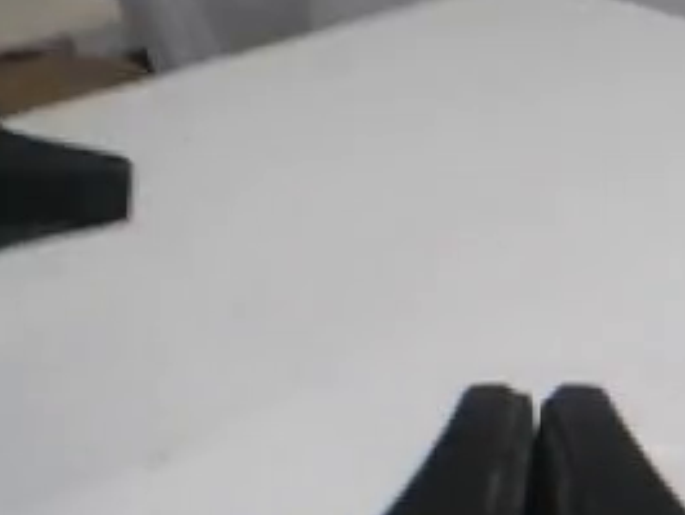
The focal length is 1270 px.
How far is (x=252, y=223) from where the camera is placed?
778mm

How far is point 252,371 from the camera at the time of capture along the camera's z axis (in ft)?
2.052

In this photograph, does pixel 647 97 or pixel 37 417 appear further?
pixel 647 97

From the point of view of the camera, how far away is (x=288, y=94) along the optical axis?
0.980 metres

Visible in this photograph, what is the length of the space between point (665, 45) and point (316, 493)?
1.809 feet

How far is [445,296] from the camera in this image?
2.154 ft

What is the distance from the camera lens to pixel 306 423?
0.576 m

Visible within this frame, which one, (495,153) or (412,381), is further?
(495,153)

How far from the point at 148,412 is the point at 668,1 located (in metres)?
0.613

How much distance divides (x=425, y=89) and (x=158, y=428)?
426 mm

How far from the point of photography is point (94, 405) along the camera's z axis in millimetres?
625

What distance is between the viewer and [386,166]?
2.709ft

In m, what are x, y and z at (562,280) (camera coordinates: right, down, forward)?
(0.113, 0.012, 0.651)

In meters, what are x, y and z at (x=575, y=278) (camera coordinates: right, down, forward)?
(0.120, 0.011, 0.652)

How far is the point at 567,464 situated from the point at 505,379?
48.6 cm

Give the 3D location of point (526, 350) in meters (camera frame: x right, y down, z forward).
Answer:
(0.086, 0.044, 0.597)

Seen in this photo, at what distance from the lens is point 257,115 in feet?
3.114

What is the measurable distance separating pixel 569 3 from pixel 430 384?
586mm

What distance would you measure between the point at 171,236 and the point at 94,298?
7.5cm

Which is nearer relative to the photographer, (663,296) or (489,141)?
(663,296)

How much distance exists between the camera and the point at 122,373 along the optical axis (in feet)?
2.114
